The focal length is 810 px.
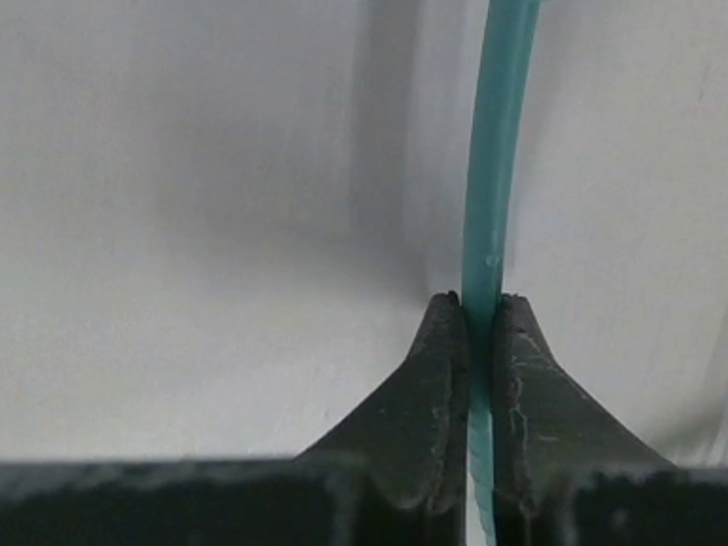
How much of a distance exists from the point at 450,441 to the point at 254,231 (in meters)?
0.069

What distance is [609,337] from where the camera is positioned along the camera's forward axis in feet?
0.546

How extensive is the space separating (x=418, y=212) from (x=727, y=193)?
6.8 cm

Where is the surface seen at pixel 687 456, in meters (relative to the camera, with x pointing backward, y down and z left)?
(-0.182, 0.043, -0.075)

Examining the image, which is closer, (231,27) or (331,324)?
(231,27)

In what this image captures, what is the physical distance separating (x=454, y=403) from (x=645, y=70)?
0.288 ft

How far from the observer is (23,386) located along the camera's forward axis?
143mm

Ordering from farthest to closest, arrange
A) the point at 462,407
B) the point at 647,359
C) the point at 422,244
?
the point at 647,359
the point at 422,244
the point at 462,407

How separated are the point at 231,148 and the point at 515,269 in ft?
0.190

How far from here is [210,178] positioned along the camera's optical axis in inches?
5.43

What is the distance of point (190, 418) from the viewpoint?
0.151 m

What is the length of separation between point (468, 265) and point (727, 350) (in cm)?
7.7

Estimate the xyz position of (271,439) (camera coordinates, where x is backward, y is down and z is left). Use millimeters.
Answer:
(-156, 30, 16)

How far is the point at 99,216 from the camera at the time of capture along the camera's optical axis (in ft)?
0.447

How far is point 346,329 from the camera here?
0.152 metres

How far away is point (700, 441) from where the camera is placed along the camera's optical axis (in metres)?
0.182

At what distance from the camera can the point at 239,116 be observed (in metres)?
0.135

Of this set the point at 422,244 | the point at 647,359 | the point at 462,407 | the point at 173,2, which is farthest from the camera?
the point at 647,359

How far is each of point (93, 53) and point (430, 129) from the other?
0.055 metres

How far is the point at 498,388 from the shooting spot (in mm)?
99

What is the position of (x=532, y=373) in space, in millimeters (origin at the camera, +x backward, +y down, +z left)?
(-102, 13, -22)

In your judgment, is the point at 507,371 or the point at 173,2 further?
the point at 173,2

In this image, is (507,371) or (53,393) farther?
(53,393)
